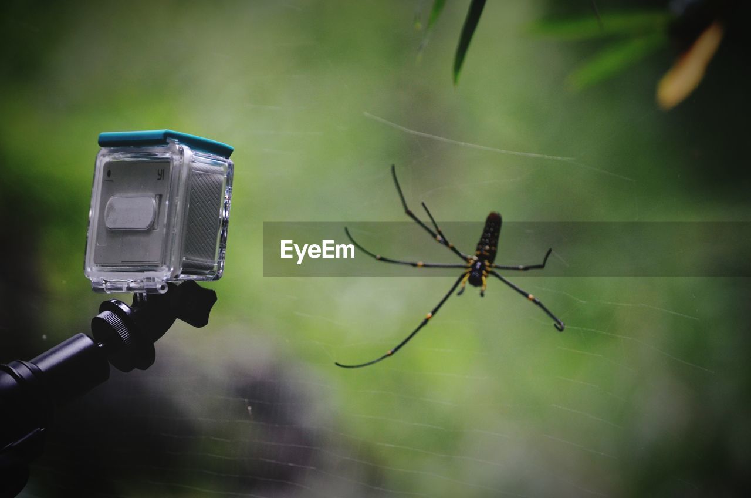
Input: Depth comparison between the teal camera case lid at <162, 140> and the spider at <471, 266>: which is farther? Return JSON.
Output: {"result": "spider"}
